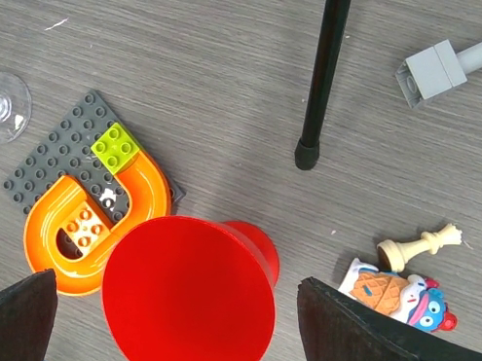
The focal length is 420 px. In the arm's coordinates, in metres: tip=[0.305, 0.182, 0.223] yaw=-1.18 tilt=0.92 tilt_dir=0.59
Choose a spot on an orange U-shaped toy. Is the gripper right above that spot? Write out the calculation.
Orange U-shaped toy: pixel (65, 209)
Going straight down, the gripper lands at: (205, 270)
Error right in the image: about -0.149 m
Error up in the image: about 0.041 m
Image right, in the arm's axes = (cos(yaw), sin(yaw)) = (cos(-1.18), sin(-1.18)) = (0.381, -0.925)
Image up, in the arm's axes = (-sin(yaw), cos(yaw)) = (0.925, 0.381)
Move = error right * image right + error up * image up = -0.149 * (0.381, -0.925) + 0.041 * (0.925, 0.381) = (-0.019, 0.153) m
Target = tip + move = (0.305, 0.182) + (-0.019, 0.153) = (0.286, 0.335) m
Distance to move = sqrt((-0.019)^2 + 0.153^2) = 0.154 m
Lined up (within 0.02 m)? 0.154 >= 0.02, so no
